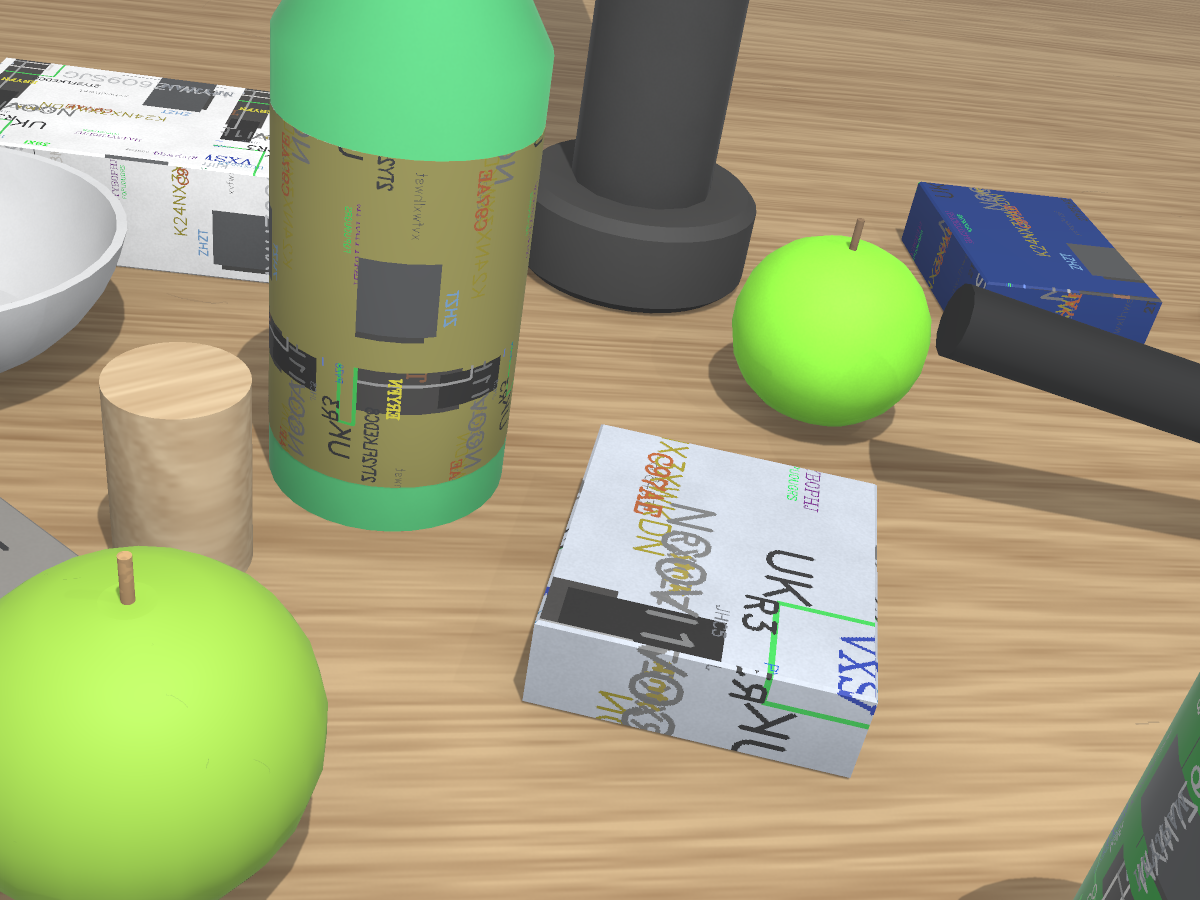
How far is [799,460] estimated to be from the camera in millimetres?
415

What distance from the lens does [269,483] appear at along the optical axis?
365mm

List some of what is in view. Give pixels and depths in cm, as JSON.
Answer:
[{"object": "cylinder", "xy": [180, 450], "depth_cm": 29.7}]

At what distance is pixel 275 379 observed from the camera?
13.66 inches

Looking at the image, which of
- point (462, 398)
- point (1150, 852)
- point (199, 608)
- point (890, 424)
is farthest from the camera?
point (890, 424)

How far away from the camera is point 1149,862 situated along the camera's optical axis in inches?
7.21

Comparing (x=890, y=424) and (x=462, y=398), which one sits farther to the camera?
(x=890, y=424)

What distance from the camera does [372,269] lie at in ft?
1.018

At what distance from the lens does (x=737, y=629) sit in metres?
0.303

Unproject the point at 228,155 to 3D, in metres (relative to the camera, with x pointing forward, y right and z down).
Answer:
(0.444, -0.127, -0.101)

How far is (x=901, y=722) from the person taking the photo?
323 mm

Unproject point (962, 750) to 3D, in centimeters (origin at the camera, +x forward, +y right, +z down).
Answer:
(31.8, 8.9, 7.4)

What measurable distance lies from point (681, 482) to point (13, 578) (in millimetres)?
165

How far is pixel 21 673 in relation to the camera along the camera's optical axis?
0.709 feet

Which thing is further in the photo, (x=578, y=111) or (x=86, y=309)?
(x=578, y=111)

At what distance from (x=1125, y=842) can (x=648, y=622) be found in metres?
0.127

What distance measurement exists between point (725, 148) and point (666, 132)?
0.185 metres

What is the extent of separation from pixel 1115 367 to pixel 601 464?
14.6 centimetres
